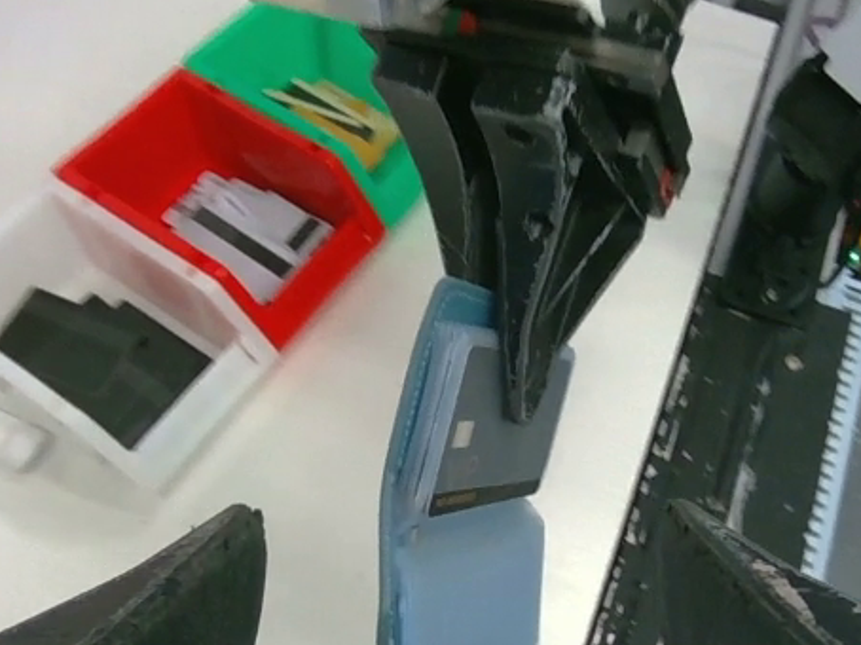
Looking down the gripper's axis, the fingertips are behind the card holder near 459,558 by 0.05 metres.
